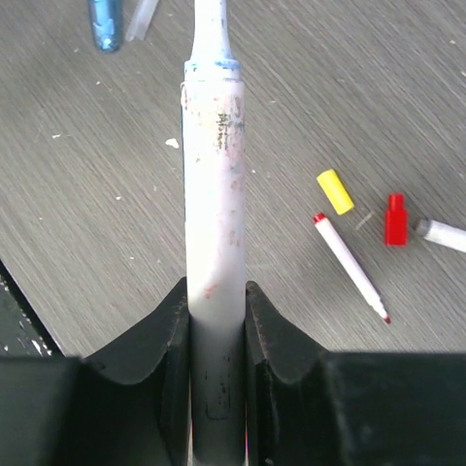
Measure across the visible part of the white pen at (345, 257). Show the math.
Physical span: about 8.8 cm
Opposite edges: (316, 214), (389, 322)
Apparent span = sqrt((389 - 316)^2 + (322 - 214)^2) = 130 px
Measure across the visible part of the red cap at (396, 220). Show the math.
Physical span: about 3.3 cm
Opposite edges: (396, 193), (396, 245)
Apparent span = 245 - 193 = 52 px
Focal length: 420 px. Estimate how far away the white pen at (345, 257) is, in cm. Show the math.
Distance from the camera = focal length * physical span / apparent span = 420 * 8.8 / 130 = 28.4 cm
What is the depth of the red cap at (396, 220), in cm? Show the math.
Distance from the camera = focal length * physical span / apparent span = 420 * 3.3 / 52 = 26.7 cm
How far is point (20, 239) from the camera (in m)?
0.367
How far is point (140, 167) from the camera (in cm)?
33.2
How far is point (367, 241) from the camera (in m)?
0.288
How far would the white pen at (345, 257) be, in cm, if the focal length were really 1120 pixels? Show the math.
Distance from the camera = focal length * physical span / apparent span = 1120 * 8.8 / 130 = 75.8 cm
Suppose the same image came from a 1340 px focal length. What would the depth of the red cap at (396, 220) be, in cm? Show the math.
Distance from the camera = focal length * physical span / apparent span = 1340 * 3.3 / 52 = 85.0 cm
